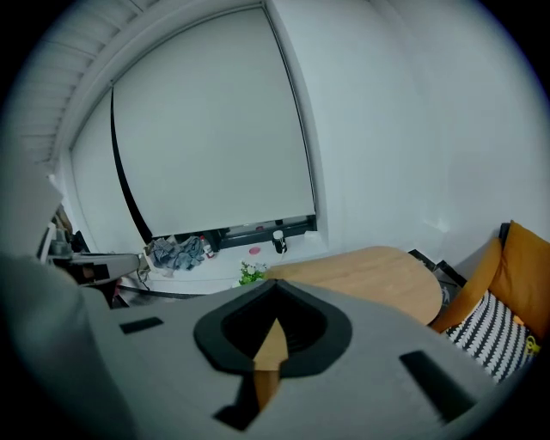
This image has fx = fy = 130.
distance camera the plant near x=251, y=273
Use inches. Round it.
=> I'd estimate 19 in.
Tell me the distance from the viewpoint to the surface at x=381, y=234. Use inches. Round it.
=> It's 30 in away.
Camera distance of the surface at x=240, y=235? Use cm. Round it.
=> Maybe 123 cm.
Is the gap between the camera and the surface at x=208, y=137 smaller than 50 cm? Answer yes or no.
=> No.
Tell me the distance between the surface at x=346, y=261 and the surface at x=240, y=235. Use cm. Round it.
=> I'd say 95 cm.
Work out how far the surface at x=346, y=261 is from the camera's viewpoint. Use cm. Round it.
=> Roughly 61 cm.
